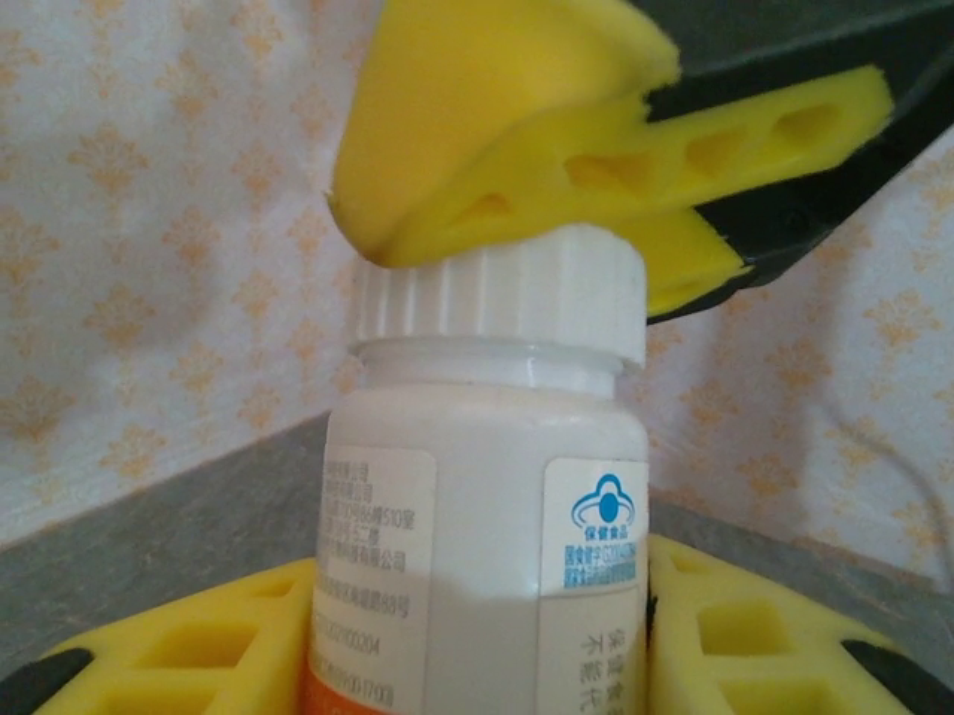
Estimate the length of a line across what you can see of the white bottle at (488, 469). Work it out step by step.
Physical span ≈ 4.2 cm
Edges: (324, 469), (647, 469)
Apparent span = 647 - 324 = 323 px
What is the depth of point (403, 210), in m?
0.06
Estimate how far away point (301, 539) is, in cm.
48.4
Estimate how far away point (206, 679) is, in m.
0.06
